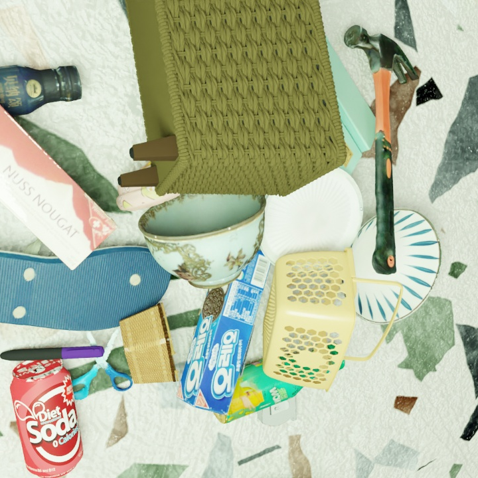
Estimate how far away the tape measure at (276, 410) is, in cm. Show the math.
Edges: (257, 418), (296, 403)
Real span ≈ 6.4 cm
Apparent span = √((296 − 257)² + (418 − 403)²) = 42 px
Focal length ≈ 610 px
Distance from the camera = focal length × real span / apparent span = 610 × 6.4 / 42 = 93.0 cm
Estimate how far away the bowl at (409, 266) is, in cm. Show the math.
Edges: (396, 209), (395, 320)
Real span ≈ 16.8 cm
Apparent span = √((396 − 395)² + (320 − 209)²) = 111 px
Distance from the camera = focal length × real span / apparent span = 610 × 16.8 / 111 = 92.3 cm
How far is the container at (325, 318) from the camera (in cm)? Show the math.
Edges: (327, 251), (327, 390)
Real span ≈ 18.8 cm
Apparent span = 390 − 251 = 139 px
Distance from the camera = focal length × real span / apparent span = 610 × 18.8 / 139 = 82.5 cm
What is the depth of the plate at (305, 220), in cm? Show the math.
Edges: (264, 214), (363, 214)
Real span ≈ 13.3 cm
Apparent span = 363 − 264 = 99 px
Distance from the camera = focal length × real span / apparent span = 610 × 13.3 / 99 = 81.9 cm
